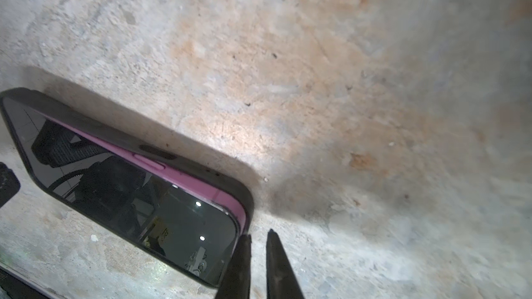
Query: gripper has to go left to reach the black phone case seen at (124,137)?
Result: yep
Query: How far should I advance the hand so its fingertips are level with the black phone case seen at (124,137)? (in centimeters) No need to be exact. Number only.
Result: 3
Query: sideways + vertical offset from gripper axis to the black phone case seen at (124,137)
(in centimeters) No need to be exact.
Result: 7 left / 3 up
